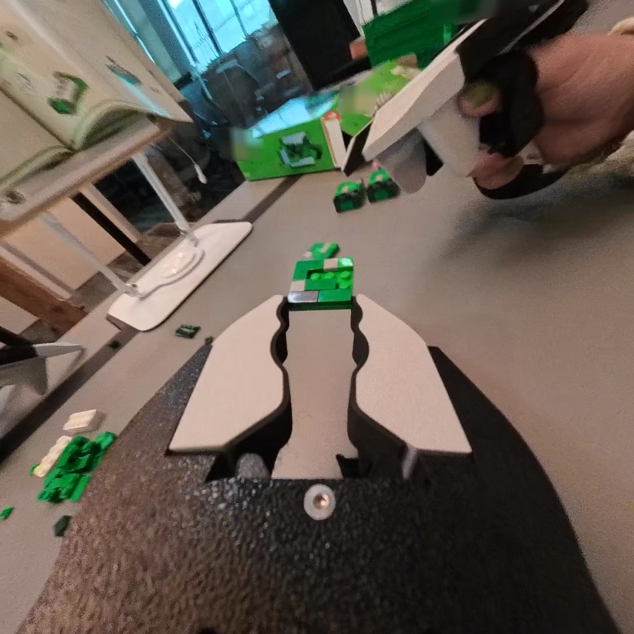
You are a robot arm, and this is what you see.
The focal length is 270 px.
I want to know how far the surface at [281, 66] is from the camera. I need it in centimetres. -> 331.2 cm.
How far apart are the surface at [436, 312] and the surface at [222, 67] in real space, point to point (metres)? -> 4.207 m.
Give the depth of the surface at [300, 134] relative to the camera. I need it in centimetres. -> 42.8 cm.
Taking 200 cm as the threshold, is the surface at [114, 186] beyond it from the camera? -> Yep.
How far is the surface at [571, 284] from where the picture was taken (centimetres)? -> 16.8 cm.
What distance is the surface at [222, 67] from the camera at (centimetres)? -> 305.2 cm.
